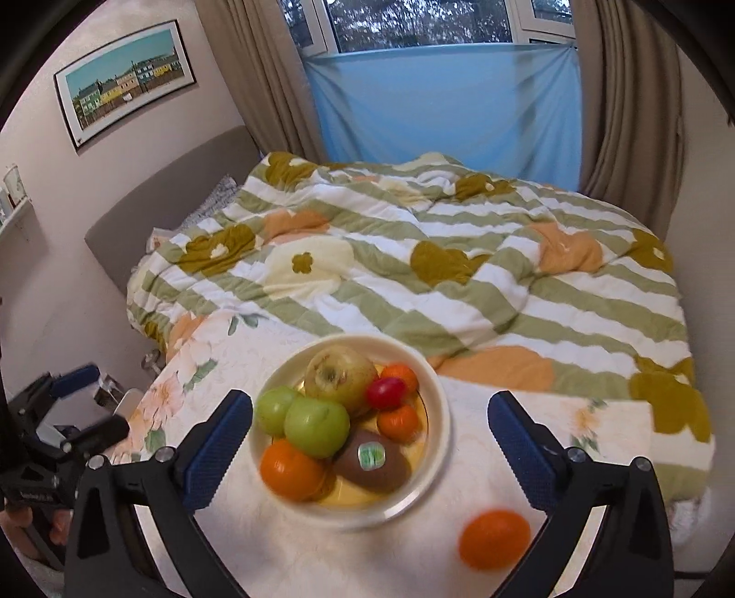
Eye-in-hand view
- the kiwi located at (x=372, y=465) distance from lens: 19.9 cm
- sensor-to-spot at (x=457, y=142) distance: 110.1 cm
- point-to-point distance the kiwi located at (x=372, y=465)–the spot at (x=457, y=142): 135.4 cm
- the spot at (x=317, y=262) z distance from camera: 74.2 cm
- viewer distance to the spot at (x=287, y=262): 76.5 cm
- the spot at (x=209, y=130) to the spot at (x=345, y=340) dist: 158.7 cm
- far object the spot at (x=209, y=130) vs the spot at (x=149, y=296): The spot at (x=209, y=130)
